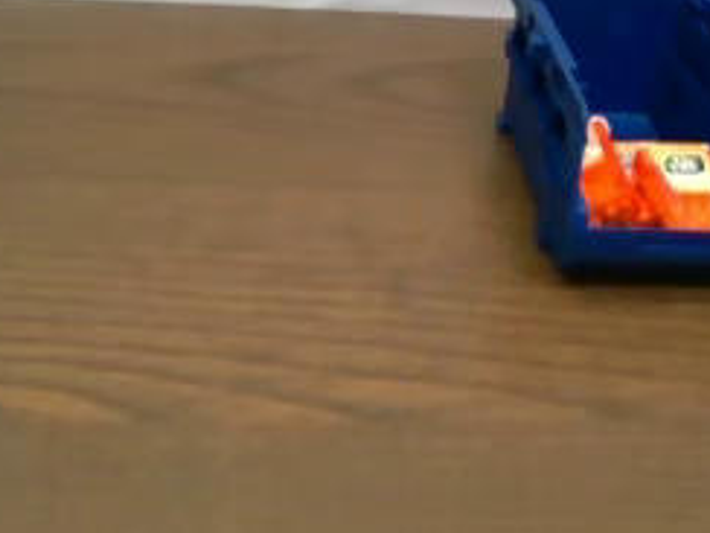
For the spot at (554, 499) versus the spot at (565, 292), the deeper object is the spot at (565, 292).
The photo places the spot at (379, 237) at a depth of 415 mm.
From the viewpoint of this photo, the spot at (551, 120) is 397 mm away.
distance from the spot at (565, 292) to the spot at (551, 120) is roughly 73 mm
From the lens, the spot at (161, 222) is about 412 mm away.
